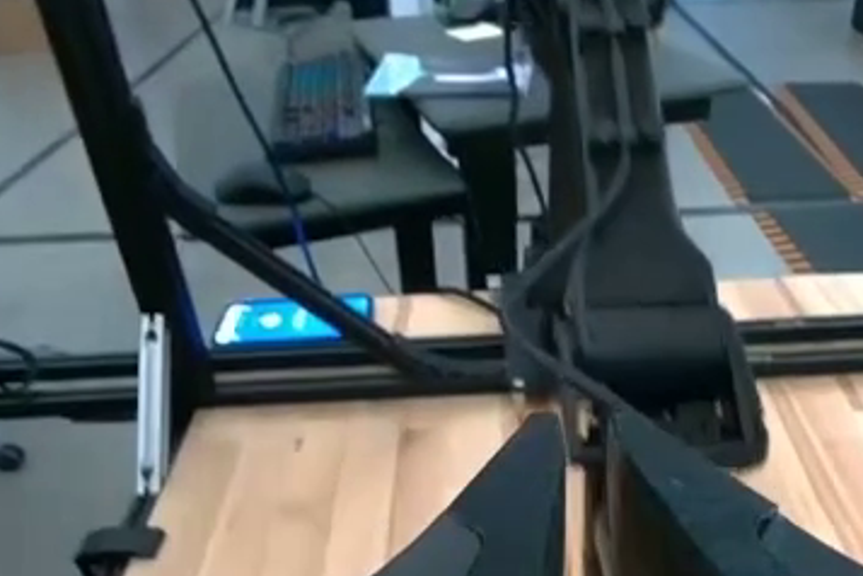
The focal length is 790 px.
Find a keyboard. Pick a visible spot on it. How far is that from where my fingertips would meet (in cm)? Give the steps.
Where the fingertips would meet: pixel (593, 443), depth ≈ 10.9 cm
Keyboard: pixel (322, 122), depth ≈ 111.3 cm
Ahead = object depth - fingertip depth = 111.3 - 10.9 = 100.4 cm
Right of the fingertips ≈ -28.7 cm
Down from the fingertips ≈ -28.4 cm
Distance = √(ahead² + right² + down²) = √(100.4² + (-28.7)² + (-28.4)²) = 108.2 cm
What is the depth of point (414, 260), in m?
1.061
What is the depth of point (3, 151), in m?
3.561
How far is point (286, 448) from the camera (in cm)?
69.2
